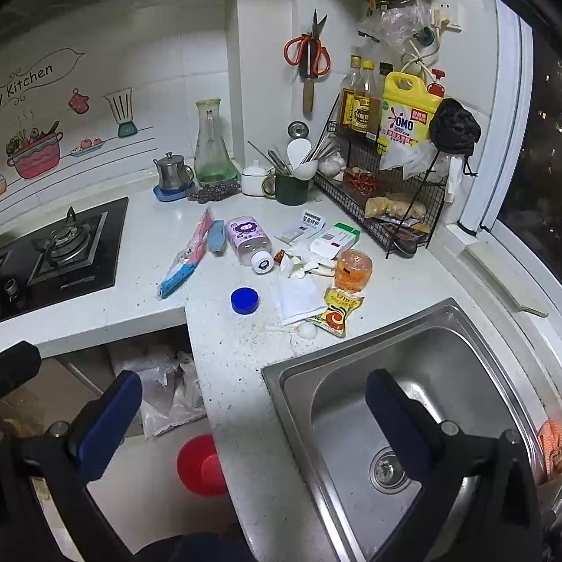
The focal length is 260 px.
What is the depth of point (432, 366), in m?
0.415
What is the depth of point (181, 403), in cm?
84.6
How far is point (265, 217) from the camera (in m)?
0.582
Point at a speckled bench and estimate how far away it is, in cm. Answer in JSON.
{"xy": [235, 367], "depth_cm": 33.3}
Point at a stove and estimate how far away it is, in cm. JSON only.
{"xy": [49, 263], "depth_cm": 44.6}
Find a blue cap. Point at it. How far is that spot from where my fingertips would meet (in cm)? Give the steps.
Where the fingertips would meet: pixel (256, 367), depth ≈ 12.9 cm
Blue cap: pixel (245, 300), depth ≈ 39.1 cm
Forward = object depth - fingertip depth = 39.1 - 12.9 = 26.2 cm
Right of the fingertips ≈ -1.4 cm
Down from the fingertips ≈ -2.8 cm
Total distance = sqrt(forward^2 + right^2 + down^2) = sqrt(26.2^2 + (-1.4)^2 + (-2.8)^2) = 26.4 cm
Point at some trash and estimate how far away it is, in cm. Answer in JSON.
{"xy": [296, 280], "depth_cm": 42.5}
